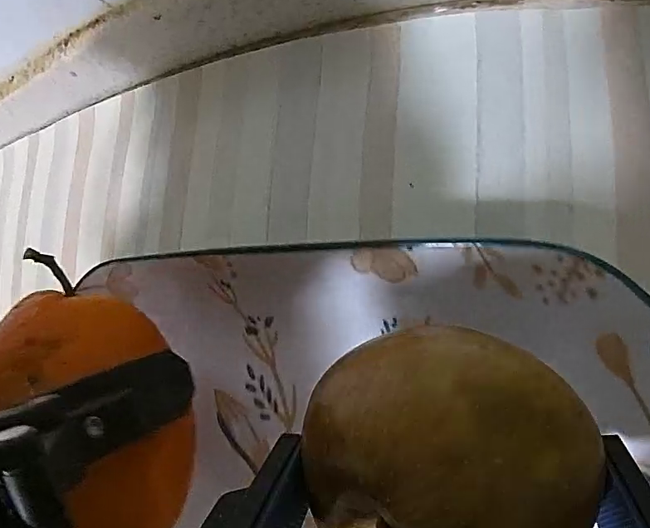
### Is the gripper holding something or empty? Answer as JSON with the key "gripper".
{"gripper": "holding something"}

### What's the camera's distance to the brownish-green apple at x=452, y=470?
0.076 metres

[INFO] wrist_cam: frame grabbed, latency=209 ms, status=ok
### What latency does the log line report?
209 ms

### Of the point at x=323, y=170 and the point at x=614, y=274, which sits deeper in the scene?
the point at x=323, y=170

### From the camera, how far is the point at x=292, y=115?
0.193 metres

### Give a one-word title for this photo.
Fruit

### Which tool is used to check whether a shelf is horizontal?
A spirit level

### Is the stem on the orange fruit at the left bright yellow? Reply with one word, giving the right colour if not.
Black

